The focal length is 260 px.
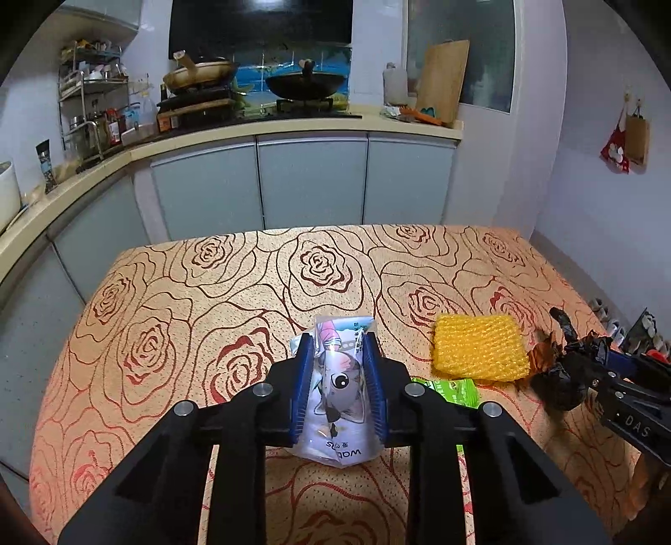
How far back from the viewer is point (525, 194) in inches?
28.46

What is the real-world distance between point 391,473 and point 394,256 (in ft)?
0.745

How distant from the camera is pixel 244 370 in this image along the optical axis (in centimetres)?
17.5

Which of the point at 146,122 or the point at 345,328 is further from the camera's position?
the point at 146,122

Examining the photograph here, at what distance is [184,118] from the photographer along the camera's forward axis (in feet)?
2.400

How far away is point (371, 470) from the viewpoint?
12.2cm

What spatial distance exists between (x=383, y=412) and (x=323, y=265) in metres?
0.213

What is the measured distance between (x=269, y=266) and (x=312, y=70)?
760mm

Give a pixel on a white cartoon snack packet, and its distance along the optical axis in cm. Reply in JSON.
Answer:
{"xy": [336, 398], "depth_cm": 10.5}

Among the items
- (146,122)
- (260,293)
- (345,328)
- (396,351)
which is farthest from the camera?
(146,122)

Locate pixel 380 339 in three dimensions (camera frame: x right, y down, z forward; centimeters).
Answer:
(3.6, 4.9, 20.2)

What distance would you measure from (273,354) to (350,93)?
1.368 m

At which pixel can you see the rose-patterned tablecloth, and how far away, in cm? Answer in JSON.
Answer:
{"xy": [210, 315], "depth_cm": 21.4}

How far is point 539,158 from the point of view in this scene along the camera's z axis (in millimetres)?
634

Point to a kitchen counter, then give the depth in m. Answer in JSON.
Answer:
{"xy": [294, 126], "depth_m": 0.692}

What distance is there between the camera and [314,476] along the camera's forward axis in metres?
0.119

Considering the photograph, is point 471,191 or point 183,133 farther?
point 471,191

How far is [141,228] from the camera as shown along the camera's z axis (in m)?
0.702

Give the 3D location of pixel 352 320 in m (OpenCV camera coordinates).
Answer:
(0.008, 0.020, 0.125)

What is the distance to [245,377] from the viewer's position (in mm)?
170
